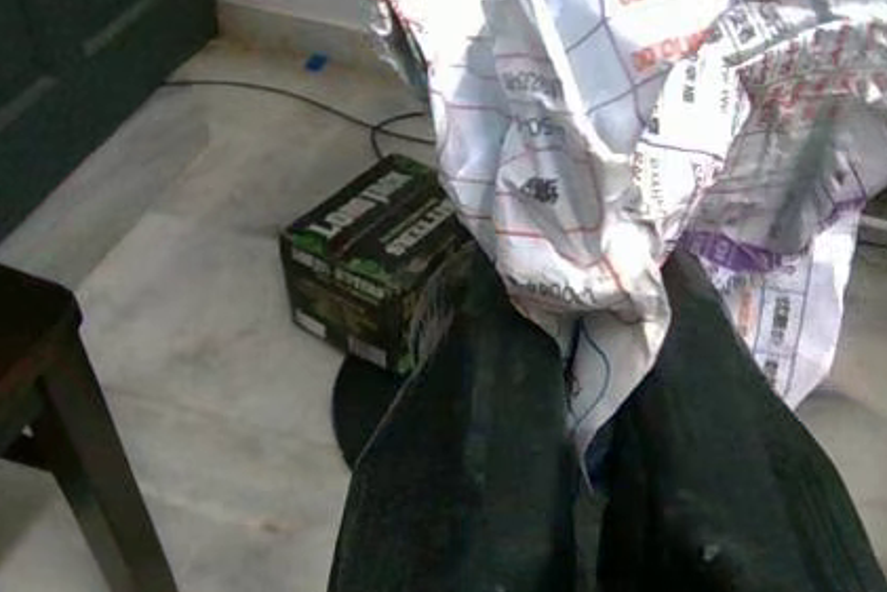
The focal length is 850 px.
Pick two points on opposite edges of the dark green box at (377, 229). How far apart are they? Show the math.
Physical size ≈ 25.8 cm
Endpoints: (328, 341), (409, 158)
Apparent size = √((409 − 328)² + (341 − 158)²) = 200 px
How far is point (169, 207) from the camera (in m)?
1.208
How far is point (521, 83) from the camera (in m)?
0.065
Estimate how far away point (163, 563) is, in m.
0.792
